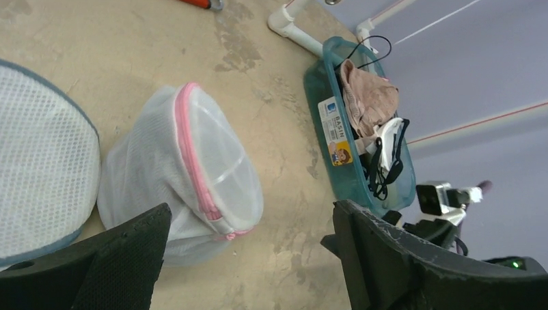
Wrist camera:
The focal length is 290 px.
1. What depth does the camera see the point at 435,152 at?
76.8 cm
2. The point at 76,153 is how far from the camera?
26.6 cm
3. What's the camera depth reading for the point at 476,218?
66.9 cm
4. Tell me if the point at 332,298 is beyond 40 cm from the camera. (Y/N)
Y
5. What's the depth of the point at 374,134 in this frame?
53.9 cm
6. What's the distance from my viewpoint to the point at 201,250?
27.6 cm
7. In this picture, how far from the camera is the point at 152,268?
12.6 cm
